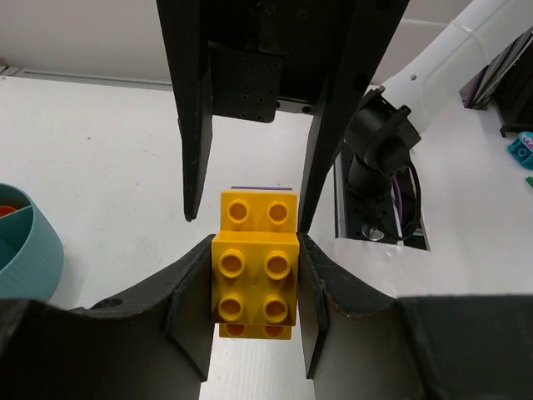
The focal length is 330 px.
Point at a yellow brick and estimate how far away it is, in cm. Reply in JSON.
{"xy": [254, 272], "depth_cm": 11.9}
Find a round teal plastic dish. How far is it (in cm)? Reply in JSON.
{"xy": [32, 256], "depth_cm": 31.9}
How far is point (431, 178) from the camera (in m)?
0.524
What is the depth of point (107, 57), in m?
0.688
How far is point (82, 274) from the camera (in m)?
0.393
